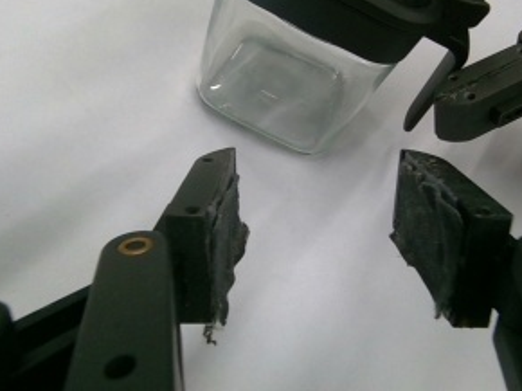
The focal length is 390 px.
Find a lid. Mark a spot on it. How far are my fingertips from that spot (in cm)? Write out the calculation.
Where the fingertips would meet: at (314, 181), depth ≈ 11.2 cm
Lid: at (373, 4), depth ≈ 11.6 cm
Forward = object depth - fingertip depth = 11.6 - 11.2 = 0.4 cm
Right of the fingertips ≈ 1.8 cm
Down from the fingertips ≈ -5.3 cm
Straight-line distance = sqrt(forward^2 + right^2 + down^2) = sqrt(0.4^2 + 1.8^2 + (-5.3)^2) = 5.6 cm
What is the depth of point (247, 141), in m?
0.18
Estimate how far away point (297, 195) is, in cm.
17.9
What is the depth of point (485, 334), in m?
0.18
